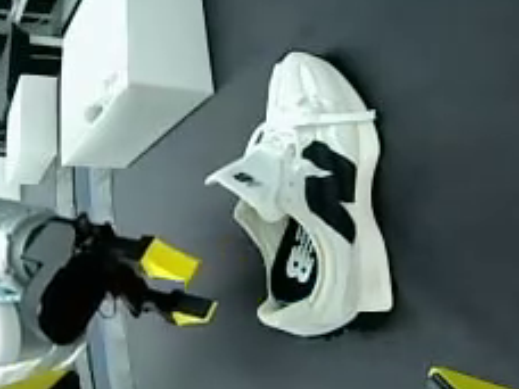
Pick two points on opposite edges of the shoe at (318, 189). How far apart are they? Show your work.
Real span: about 14.0 cm
Edge pixels: (238, 221), (373, 168)
Apparent span = sqrt((373 - 238)^2 + (221 - 168)^2) = 145 px
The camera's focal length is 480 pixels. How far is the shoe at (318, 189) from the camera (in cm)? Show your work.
Distance = focal length * real span / apparent span = 480 * 14.0 / 145 = 46.3 cm
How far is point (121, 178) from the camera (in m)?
1.012
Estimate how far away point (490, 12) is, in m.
0.350
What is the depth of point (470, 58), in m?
0.370
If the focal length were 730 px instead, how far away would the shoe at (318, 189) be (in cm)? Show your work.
Distance = focal length * real span / apparent span = 730 * 14.0 / 145 = 70.5 cm
